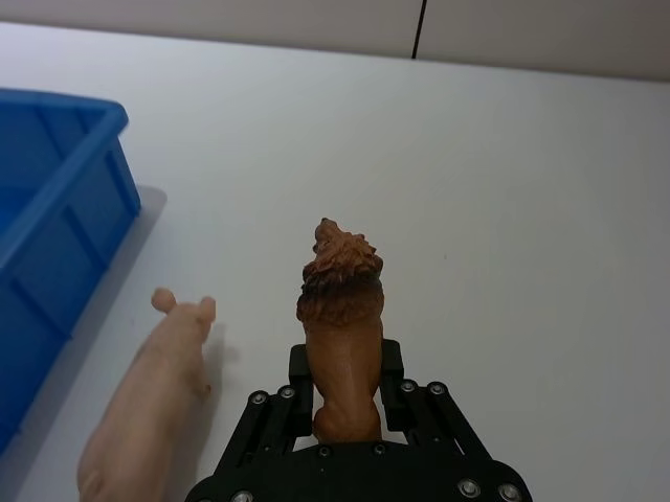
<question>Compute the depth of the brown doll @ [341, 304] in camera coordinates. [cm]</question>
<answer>15.2 cm.</answer>
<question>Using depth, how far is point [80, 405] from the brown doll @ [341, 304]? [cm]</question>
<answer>14.7 cm.</answer>
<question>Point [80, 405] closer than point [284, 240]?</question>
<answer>Yes.</answer>
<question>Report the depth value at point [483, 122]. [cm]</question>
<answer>37.4 cm.</answer>
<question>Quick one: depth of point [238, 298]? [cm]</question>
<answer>24.7 cm.</answer>
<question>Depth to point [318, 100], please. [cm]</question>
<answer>38.3 cm.</answer>
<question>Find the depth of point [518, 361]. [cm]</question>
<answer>22.8 cm.</answer>
